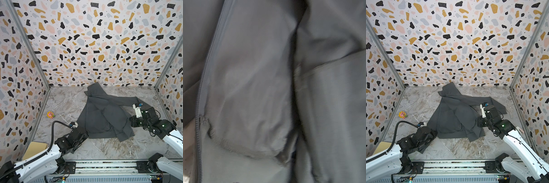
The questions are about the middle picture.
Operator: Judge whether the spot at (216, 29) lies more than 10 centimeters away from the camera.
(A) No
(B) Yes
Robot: B
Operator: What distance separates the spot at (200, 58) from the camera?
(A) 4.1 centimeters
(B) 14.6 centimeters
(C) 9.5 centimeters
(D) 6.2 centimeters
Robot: B
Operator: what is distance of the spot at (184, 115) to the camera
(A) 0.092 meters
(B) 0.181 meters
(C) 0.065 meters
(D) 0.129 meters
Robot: D
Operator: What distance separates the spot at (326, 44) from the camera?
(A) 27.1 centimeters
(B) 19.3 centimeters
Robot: A
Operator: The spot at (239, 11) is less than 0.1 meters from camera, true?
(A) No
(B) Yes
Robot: A
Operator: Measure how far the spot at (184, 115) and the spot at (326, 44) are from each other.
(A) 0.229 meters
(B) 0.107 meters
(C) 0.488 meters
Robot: A
